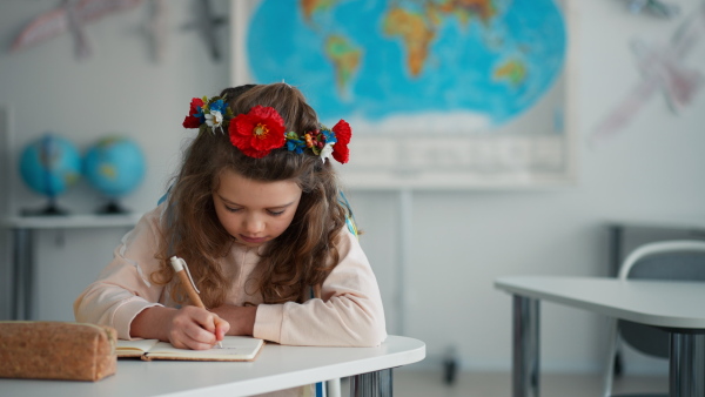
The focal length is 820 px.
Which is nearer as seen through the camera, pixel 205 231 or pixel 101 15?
pixel 205 231

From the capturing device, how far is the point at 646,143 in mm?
3908

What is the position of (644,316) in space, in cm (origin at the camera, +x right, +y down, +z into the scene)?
(54, 22, 150)

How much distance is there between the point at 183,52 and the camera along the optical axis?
3943mm

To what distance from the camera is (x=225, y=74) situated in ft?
12.9

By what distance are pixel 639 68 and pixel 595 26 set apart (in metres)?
0.29

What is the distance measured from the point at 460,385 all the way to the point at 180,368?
2.67 metres

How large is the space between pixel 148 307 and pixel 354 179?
2498 millimetres

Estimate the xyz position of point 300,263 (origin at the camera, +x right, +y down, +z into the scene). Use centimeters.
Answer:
(-9, 11, 142)

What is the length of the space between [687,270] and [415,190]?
1.69 m

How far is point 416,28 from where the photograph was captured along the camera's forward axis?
381 centimetres

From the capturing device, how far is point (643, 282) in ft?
6.82

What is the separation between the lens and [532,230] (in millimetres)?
3941

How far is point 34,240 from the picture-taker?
401cm

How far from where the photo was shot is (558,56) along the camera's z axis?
3.79 m

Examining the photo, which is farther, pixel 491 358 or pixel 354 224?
pixel 491 358

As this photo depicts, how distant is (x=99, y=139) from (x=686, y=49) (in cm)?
284

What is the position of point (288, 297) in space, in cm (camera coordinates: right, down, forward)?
(-11, 17, 143)

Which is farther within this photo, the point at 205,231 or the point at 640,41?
the point at 640,41

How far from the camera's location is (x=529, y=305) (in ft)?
6.52

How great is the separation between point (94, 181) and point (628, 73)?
2551mm
